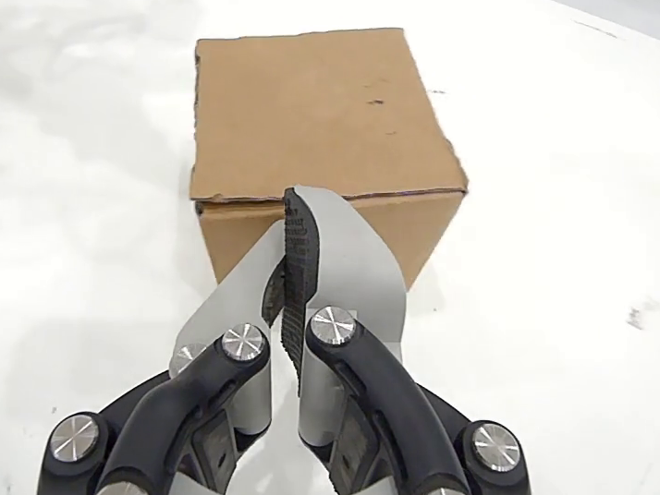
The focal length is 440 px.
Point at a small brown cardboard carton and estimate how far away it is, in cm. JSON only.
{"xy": [321, 116], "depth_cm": 14.4}
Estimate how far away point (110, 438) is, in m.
0.072
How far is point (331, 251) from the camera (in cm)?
9.4
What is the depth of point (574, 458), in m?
0.161
